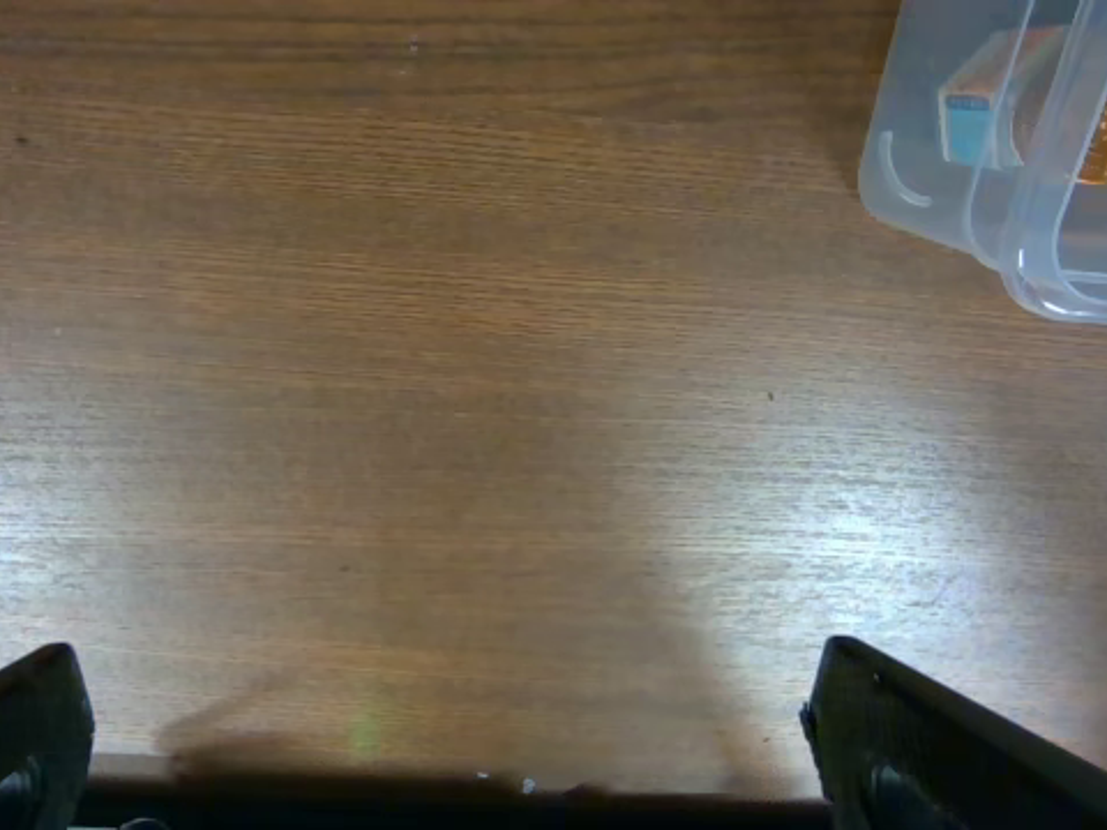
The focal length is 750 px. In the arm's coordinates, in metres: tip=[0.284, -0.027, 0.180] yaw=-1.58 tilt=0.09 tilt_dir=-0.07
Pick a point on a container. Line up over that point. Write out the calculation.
Container: at (1004, 104)
Where the gripper would land: (453, 321)
Offset right in the picture ≈ 0.132 m
Offset up in the picture ≈ 0.073 m
Picture right, in the arm's axes = (cos(yaw), sin(yaw)) = (cos(-1.58), sin(-1.58)) = (-0.009, -1.000)
Picture up, in the arm's axes = (-sin(yaw), cos(yaw)) = (1.000, -0.009)
Move = offset right × picture right + offset up × picture up = 0.132 × (-0.009, -1.000) + 0.073 × (1.000, -0.009) = (0.072, -0.133) m
Target = tip + move = (0.284, -0.027) + (0.072, -0.133) = (0.356, -0.160) m
Length of the move = √(0.072² + (-0.133)²) = 0.151 m
Lined up already (within 0.02 m)? 0.151 ≥ 0.02, so no
